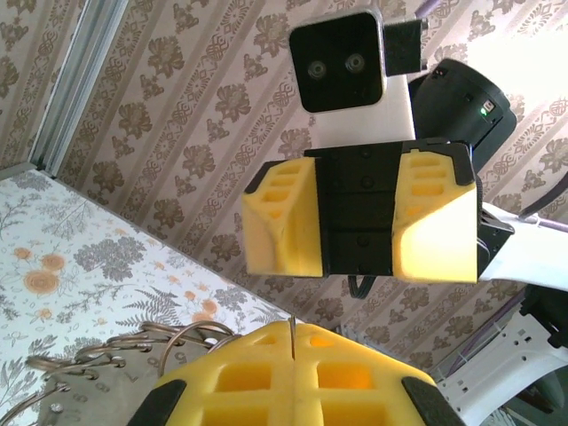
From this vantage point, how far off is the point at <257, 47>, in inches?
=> Roughly 23.7 in.
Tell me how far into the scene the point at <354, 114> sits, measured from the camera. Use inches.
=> Roughly 6.9 in.
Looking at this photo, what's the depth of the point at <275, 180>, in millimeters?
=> Roughly 148 mm.
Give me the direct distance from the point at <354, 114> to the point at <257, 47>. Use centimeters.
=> Roughly 49.6 cm.
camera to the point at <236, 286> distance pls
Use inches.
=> Roughly 27.8 in.
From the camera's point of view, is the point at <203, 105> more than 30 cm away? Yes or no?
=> Yes.
